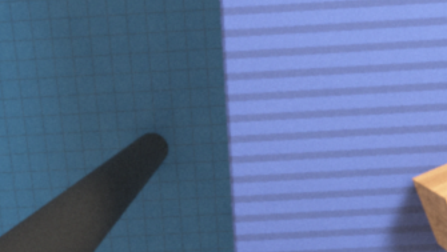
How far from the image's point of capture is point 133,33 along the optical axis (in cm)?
120.0

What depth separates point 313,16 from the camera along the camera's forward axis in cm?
28.4

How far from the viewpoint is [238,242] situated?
0.993ft

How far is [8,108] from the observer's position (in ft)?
4.04

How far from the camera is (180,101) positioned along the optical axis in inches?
47.98

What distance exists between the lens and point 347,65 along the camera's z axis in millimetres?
288

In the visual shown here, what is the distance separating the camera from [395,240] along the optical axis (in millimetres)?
300

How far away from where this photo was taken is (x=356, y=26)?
28.5cm

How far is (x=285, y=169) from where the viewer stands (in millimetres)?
296
